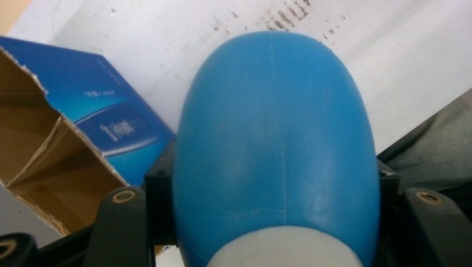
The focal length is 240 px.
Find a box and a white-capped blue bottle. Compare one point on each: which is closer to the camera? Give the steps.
Box: at (86, 137), depth ~ 21.5 cm
White-capped blue bottle: at (276, 178), depth ~ 6.2 cm
Depths: 6.2 < 21.5
Closer: white-capped blue bottle
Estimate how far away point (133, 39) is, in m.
0.35
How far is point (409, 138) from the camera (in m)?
0.47
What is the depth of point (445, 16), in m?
0.31
